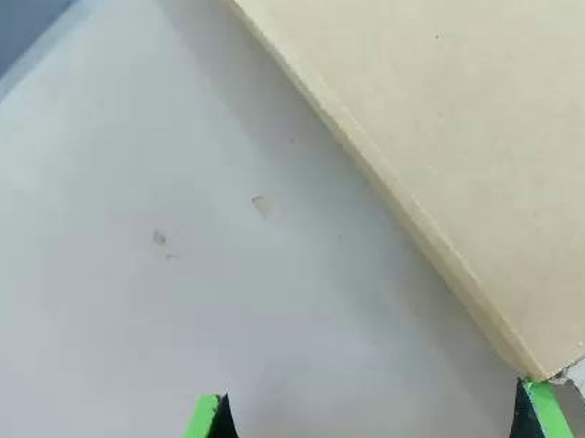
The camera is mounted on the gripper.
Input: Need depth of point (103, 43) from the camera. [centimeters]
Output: 31.2 cm
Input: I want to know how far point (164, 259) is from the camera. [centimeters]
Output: 27.2 cm
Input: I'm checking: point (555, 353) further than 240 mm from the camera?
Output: nope
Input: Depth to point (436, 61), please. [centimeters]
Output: 14.0 cm
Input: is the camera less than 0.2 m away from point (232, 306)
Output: nope
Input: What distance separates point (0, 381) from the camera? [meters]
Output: 0.292 m
